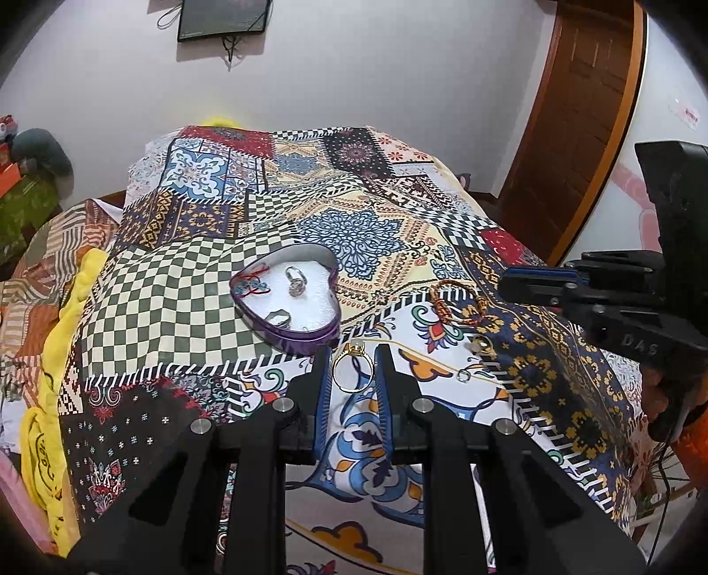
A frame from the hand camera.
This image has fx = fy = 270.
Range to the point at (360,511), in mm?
109 mm
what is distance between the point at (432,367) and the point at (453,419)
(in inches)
4.6 in
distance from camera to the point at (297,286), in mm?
229 mm
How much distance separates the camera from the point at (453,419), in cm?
7.0 cm
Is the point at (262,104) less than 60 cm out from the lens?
No
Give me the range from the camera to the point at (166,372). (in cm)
17.3 cm
